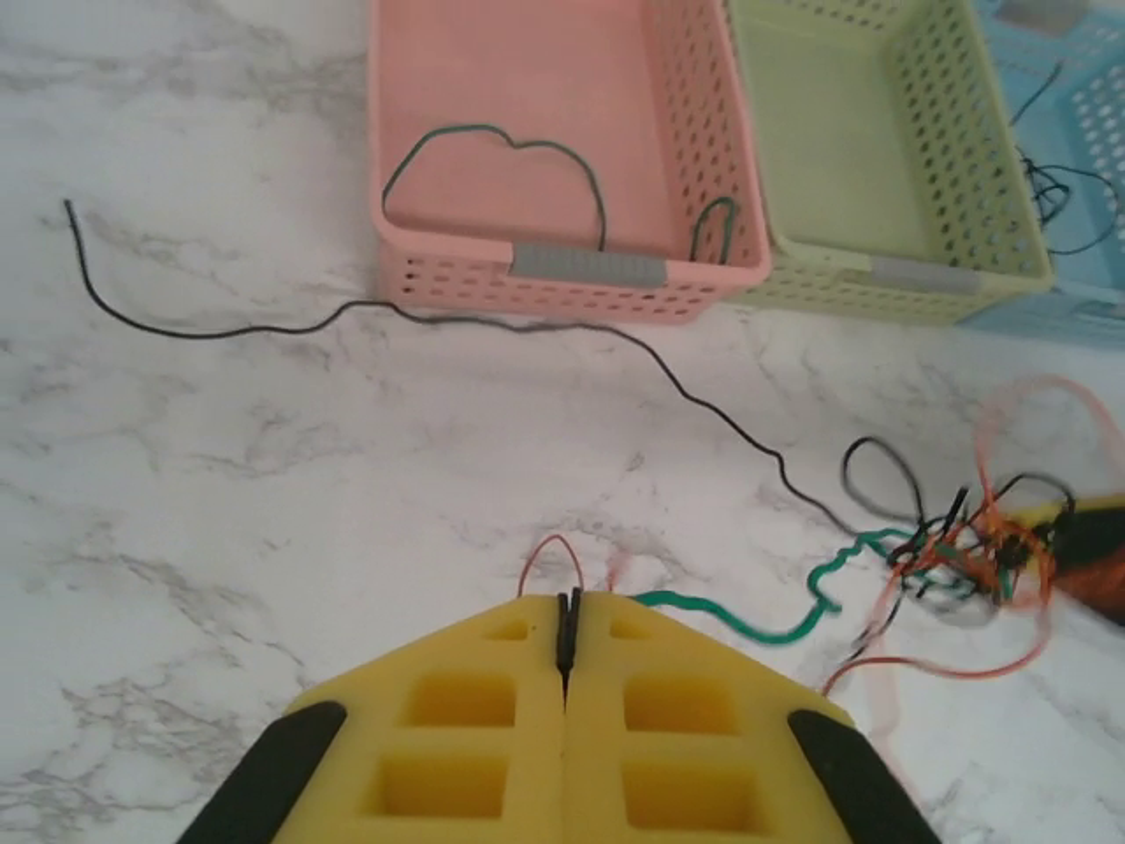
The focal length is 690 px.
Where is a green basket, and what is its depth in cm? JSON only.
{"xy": [900, 211], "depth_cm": 52.9}
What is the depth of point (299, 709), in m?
0.064
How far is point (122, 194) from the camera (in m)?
0.358
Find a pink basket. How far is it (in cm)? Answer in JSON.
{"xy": [638, 101], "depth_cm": 48.6}
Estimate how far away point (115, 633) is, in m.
0.296
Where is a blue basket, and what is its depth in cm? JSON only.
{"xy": [1073, 127], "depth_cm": 62.9}
